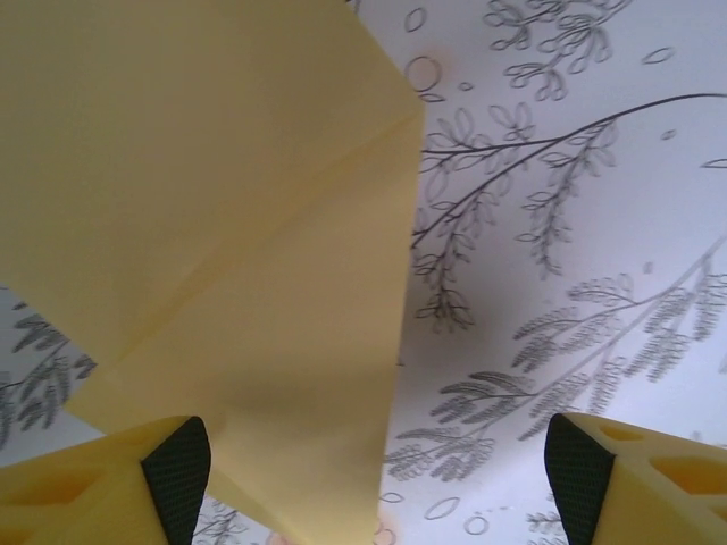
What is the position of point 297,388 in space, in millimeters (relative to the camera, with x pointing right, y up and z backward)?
(-20, -33, -128)

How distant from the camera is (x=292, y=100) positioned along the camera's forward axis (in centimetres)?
11.9

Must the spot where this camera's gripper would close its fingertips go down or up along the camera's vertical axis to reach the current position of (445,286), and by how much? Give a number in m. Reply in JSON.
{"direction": "up", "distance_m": 0.031}

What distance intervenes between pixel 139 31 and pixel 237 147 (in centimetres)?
4.0

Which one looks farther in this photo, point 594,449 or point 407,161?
point 407,161

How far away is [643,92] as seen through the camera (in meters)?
0.11

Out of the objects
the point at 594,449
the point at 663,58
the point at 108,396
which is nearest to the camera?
the point at 594,449

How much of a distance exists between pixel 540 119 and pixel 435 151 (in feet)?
0.09

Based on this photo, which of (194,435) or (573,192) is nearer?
(194,435)

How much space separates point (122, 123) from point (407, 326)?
98 mm

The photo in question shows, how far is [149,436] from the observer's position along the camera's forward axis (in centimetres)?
8.0

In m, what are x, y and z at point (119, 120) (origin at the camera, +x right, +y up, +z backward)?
(-0.069, 0.043, -0.122)

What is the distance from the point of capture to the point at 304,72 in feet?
0.39

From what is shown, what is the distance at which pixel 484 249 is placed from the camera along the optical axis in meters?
0.12

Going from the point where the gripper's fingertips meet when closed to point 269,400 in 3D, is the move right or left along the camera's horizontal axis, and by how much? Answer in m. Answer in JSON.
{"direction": "left", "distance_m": 0.030}

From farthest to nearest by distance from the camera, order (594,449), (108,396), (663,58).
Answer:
(108,396)
(663,58)
(594,449)

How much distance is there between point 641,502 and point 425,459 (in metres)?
0.07

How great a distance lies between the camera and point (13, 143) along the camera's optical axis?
124mm

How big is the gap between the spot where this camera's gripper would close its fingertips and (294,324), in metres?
0.04

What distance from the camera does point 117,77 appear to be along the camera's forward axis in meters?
0.12

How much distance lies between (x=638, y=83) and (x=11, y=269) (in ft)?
0.60

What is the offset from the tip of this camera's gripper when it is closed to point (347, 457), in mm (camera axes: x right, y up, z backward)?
(-8, -20, -37)

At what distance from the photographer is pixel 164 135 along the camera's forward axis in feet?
0.40

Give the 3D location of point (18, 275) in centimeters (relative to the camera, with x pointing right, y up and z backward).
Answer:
(-10.6, -0.1, -13.3)

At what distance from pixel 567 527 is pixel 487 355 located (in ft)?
0.15

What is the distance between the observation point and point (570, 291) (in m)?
0.12
